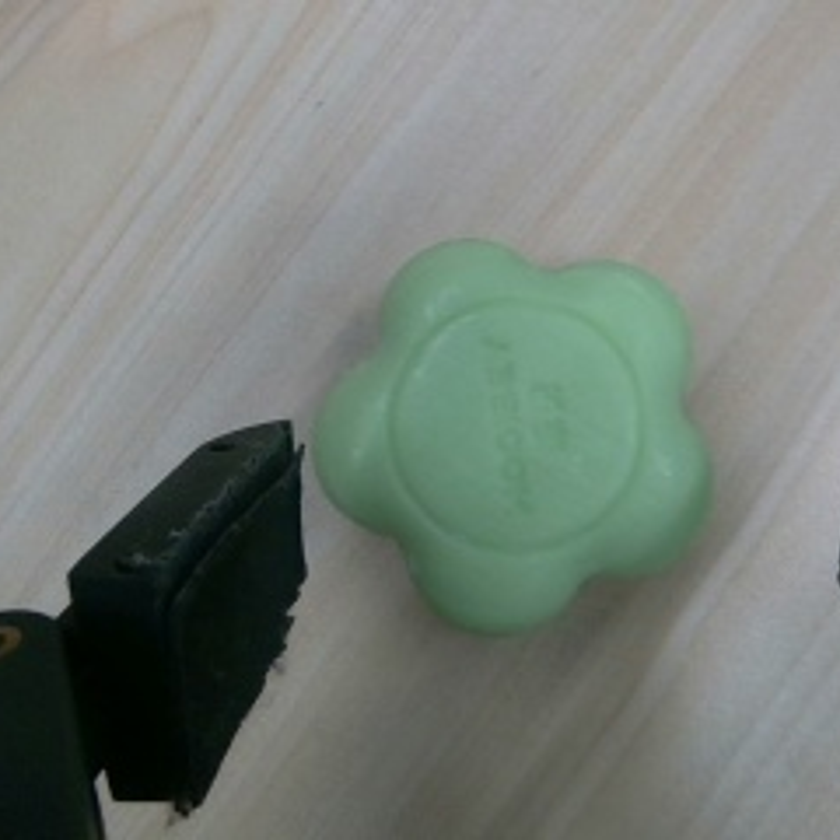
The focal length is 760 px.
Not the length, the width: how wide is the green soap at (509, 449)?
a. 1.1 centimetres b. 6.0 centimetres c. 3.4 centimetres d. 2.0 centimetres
b
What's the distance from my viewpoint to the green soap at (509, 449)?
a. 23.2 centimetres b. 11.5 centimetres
b
